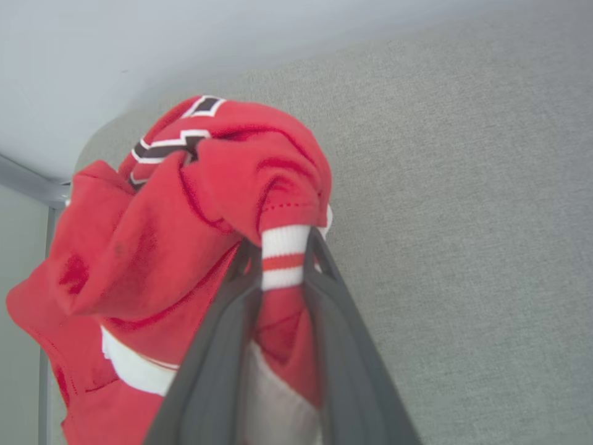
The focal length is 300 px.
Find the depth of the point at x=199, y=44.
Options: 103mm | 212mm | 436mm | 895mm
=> 436mm
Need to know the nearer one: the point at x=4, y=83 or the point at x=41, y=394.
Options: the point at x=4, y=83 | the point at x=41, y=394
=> the point at x=4, y=83
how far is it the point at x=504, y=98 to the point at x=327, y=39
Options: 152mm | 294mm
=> 294mm
